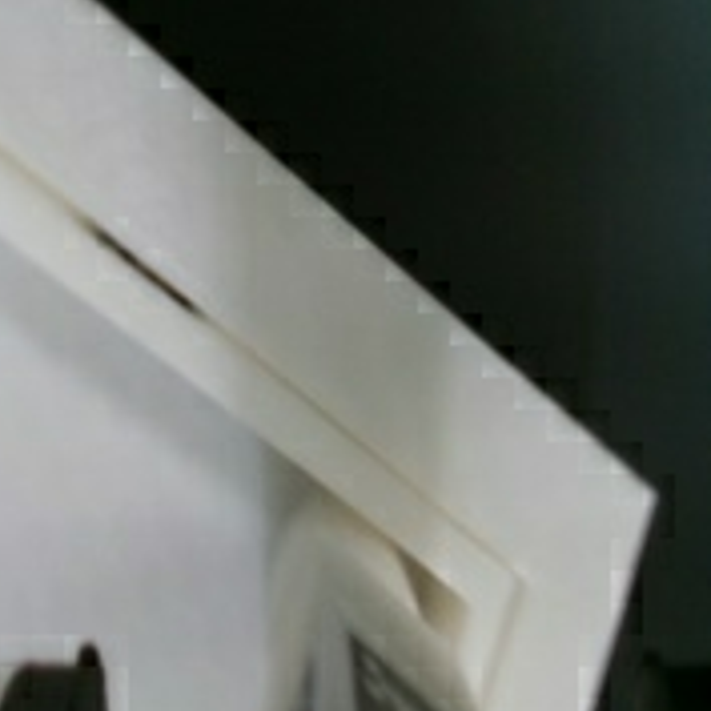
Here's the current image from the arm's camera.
Q1. I'd like the distance from the camera to the white panel at (114, 451). I need it in m. Just the number. It may not be in the frame, in which case answer "n/a".
A1. 0.141

